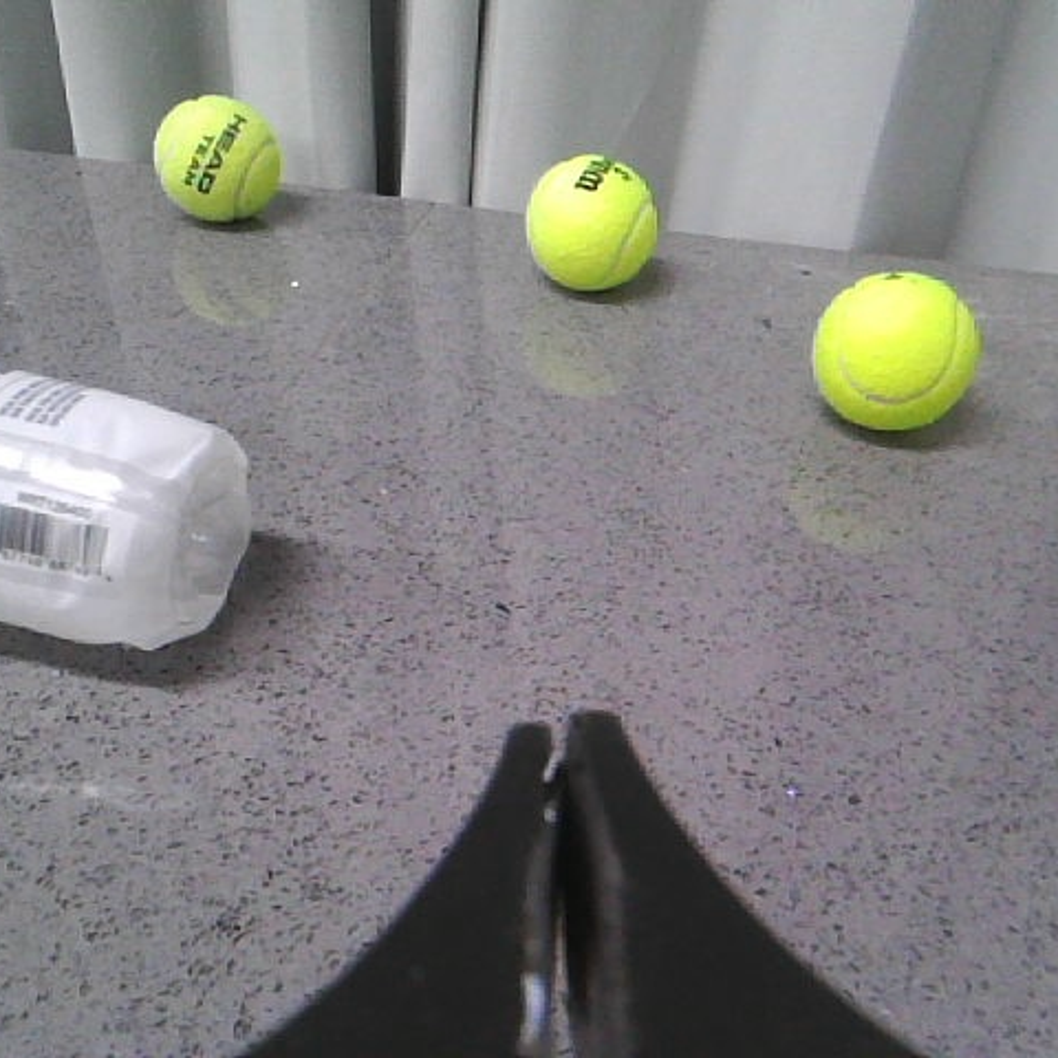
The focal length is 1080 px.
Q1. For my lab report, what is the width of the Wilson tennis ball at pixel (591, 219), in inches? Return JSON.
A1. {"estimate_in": 2.6}

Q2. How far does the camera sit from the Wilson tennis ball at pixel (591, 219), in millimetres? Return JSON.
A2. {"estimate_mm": 536}

